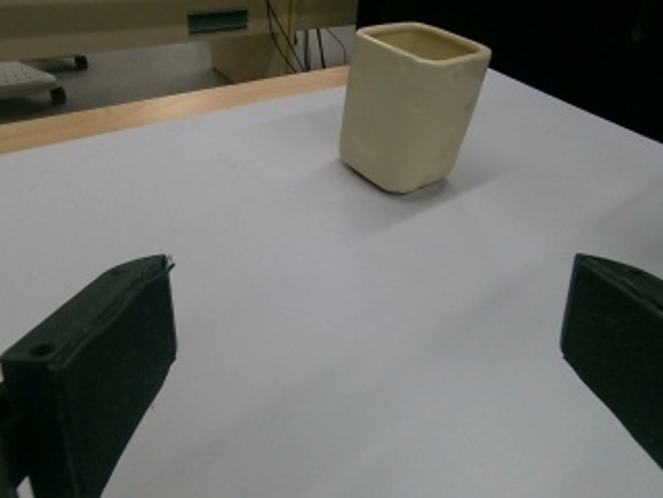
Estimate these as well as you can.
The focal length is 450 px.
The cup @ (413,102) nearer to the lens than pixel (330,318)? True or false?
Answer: False
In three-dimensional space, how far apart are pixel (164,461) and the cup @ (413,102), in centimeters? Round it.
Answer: Just about 26 centimeters.
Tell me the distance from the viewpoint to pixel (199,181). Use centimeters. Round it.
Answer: Estimated at 35 centimeters.
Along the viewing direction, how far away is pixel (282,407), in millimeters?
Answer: The depth is 214 millimeters.
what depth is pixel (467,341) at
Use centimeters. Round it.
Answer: Looks like 26 centimeters.
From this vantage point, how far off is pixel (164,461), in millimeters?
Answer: About 188 millimeters.
